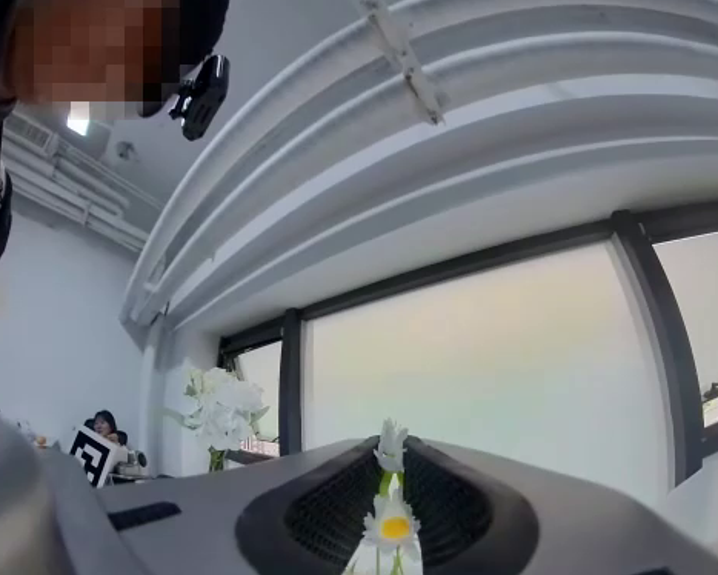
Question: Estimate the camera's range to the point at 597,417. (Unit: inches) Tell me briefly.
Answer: The point at 597,417 is at a depth of 16.8 inches.

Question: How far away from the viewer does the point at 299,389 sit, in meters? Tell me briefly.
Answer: The point at 299,389 appears at a camera distance of 1.159 meters.

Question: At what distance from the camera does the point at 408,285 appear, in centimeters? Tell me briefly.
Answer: Measured from the camera, the point at 408,285 is 101.3 centimeters away.

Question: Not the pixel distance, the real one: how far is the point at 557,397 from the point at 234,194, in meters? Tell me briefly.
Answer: Measured in 3D, the distance from the point at 557,397 to the point at 234,194 is 1.391 meters.

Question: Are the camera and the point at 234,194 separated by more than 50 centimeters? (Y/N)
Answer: Y.

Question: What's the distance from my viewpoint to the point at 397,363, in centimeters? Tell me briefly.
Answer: The point at 397,363 is at a depth of 94.1 centimeters.

